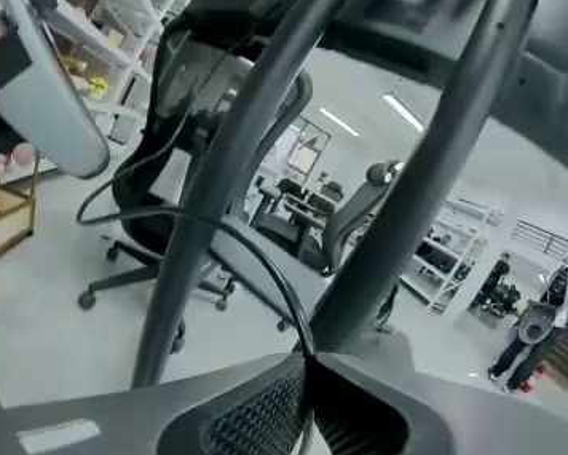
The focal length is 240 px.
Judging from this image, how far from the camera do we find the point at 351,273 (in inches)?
7.88

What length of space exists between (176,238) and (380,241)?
23.3cm

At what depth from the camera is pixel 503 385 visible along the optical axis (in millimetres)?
1538

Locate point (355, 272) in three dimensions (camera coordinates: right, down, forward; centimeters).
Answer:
(6.1, 3.9, 19.9)

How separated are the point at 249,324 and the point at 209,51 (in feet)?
3.675

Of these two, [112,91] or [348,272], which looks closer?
[348,272]

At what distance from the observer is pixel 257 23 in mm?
399

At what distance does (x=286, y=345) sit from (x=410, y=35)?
121.7 centimetres

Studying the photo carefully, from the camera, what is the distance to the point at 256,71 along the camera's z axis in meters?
0.245

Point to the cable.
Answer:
(283, 281)

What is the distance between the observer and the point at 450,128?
0.166 metres

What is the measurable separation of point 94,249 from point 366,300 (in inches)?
54.63

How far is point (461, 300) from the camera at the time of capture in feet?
10.027

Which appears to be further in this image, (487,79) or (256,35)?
(256,35)

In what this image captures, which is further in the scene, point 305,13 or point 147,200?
point 147,200

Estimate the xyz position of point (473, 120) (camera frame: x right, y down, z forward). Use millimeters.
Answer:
(158, -93, 159)

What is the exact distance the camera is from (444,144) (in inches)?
6.61

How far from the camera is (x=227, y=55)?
54.8 cm
